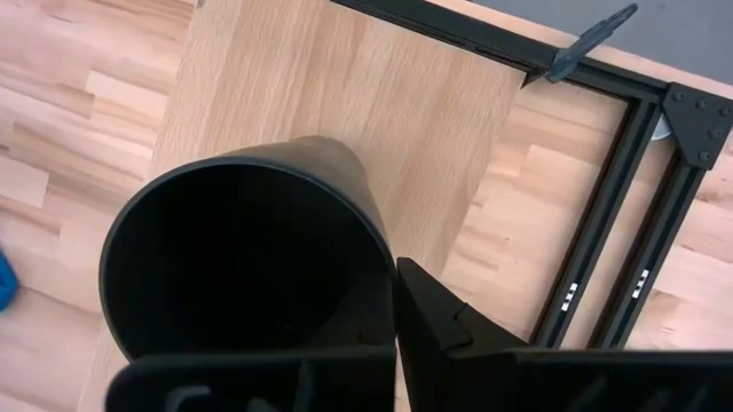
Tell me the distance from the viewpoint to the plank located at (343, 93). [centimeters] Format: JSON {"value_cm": 22.2}
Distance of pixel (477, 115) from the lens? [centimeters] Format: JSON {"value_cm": 21.5}
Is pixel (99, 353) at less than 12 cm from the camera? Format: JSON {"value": false}
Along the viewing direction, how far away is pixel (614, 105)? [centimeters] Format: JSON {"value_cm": 34.6}
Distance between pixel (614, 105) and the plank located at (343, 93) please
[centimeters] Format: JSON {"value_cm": 27.9}
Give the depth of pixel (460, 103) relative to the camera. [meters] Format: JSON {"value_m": 0.216}
